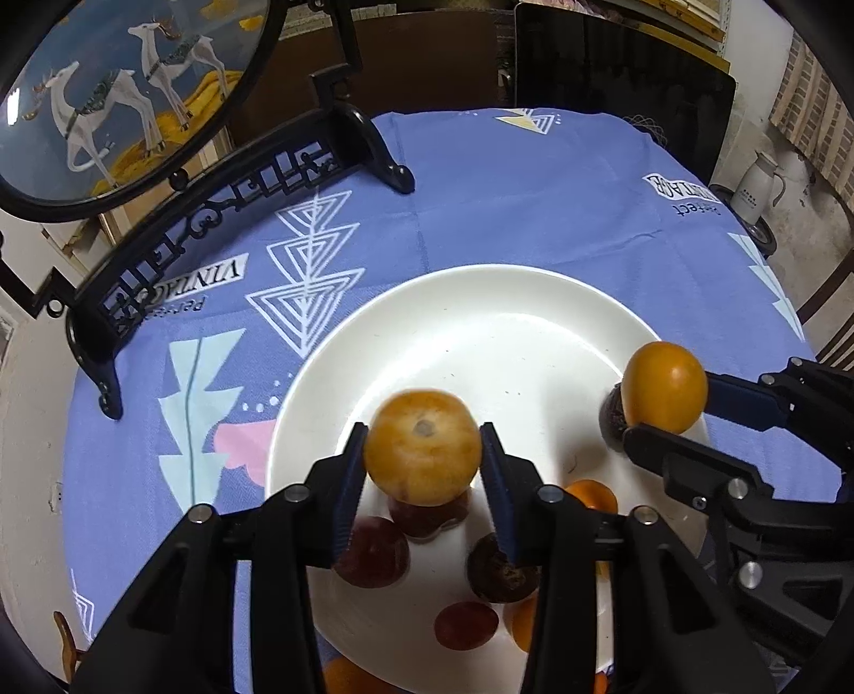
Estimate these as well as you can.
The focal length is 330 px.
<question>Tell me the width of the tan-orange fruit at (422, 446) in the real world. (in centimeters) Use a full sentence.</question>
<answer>A gripper closing on the tan-orange fruit at (422, 446) needs an opening of about 3.8 centimeters.</answer>
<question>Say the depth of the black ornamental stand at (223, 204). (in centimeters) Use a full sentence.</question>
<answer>Seen from the camera, the black ornamental stand at (223, 204) lies at a depth of 24.9 centimeters.</answer>
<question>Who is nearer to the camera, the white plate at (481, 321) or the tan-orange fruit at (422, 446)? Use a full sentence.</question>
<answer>The nearer to the camera, of the white plate at (481, 321) and the tan-orange fruit at (422, 446), is the tan-orange fruit.</answer>
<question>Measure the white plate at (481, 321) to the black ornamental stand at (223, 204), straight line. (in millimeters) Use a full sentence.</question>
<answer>The segment joining the white plate at (481, 321) and the black ornamental stand at (223, 204) has a length of 261 millimeters.</answer>
